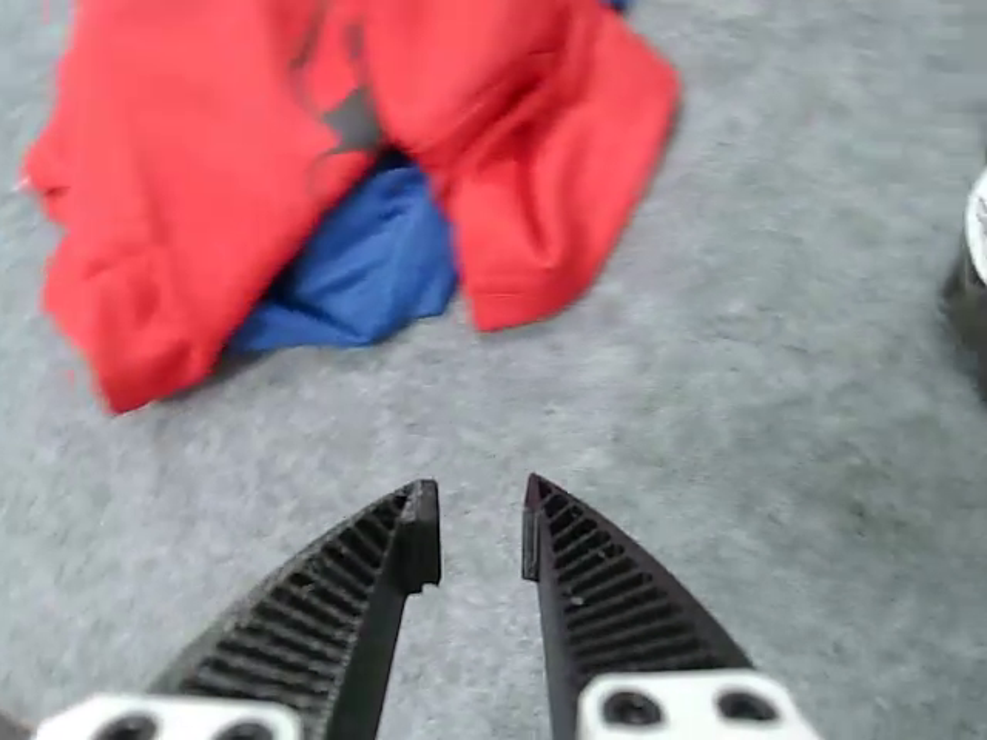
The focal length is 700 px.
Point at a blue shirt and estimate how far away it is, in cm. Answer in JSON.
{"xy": [363, 270], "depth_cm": 21.9}
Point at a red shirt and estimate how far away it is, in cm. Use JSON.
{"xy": [185, 170], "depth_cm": 20.9}
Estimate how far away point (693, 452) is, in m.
0.203
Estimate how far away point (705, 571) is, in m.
0.201
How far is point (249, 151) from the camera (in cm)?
20.6
